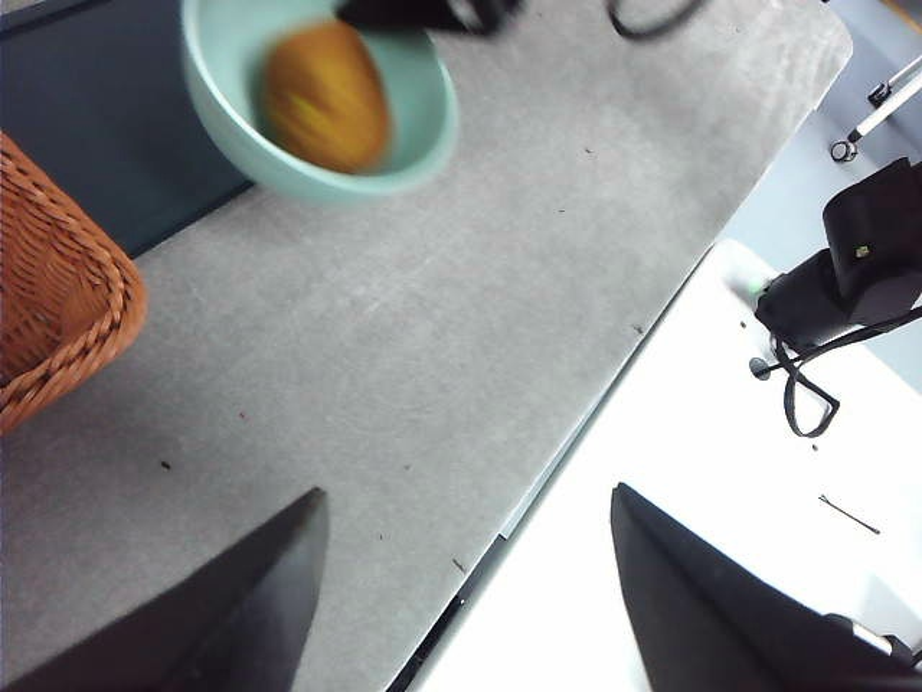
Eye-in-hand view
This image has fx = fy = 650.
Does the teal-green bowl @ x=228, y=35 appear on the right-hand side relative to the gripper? No.
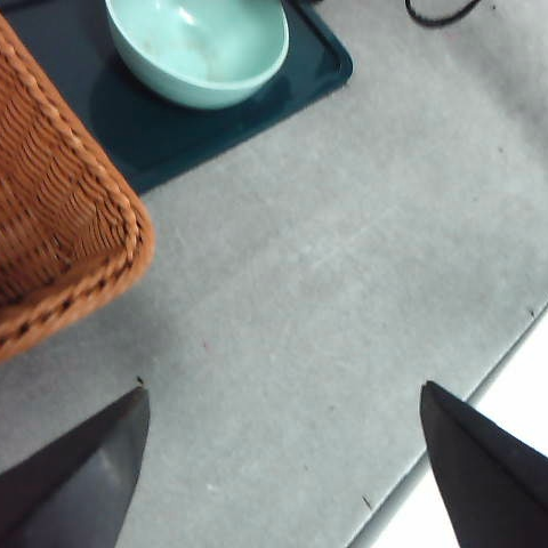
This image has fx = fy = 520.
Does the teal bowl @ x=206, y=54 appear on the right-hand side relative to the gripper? No.
